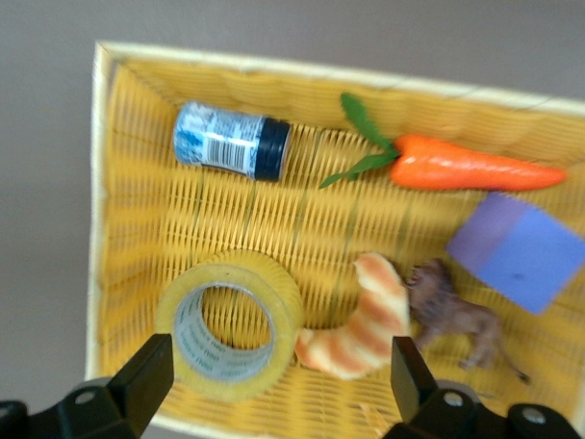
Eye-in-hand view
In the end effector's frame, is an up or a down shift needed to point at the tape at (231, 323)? Go down.
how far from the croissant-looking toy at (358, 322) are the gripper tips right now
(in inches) About 6.2 in from the croissant-looking toy at (358, 322).
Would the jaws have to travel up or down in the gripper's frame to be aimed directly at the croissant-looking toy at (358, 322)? Go down.
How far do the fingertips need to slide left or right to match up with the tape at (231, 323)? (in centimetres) Estimate: 6.0 cm left.
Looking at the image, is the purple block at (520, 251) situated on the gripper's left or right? I'm going with right.
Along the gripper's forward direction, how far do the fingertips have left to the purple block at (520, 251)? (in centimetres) 9.5 cm.
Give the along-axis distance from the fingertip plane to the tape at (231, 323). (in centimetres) It's 17.3 cm.
